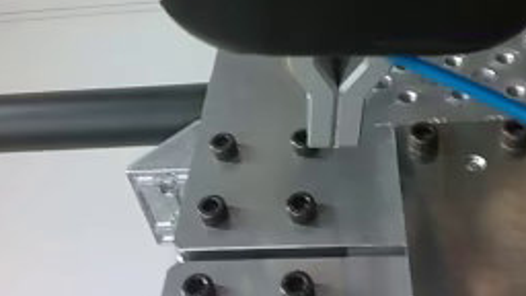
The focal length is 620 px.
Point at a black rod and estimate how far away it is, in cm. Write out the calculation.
Position in the image: (103, 118)
Edges: (24, 95), (27, 149)
Apparent size = √((27 − 24)² + (149 − 95)²) = 54 px
Real size ≈ 2.7 cm
Depth = focal length × real size / apparent size = 620 × 2.7 / 54 = 31.0 cm
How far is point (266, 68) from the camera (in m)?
0.267
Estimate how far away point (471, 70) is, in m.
0.251
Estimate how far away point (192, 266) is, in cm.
19.7
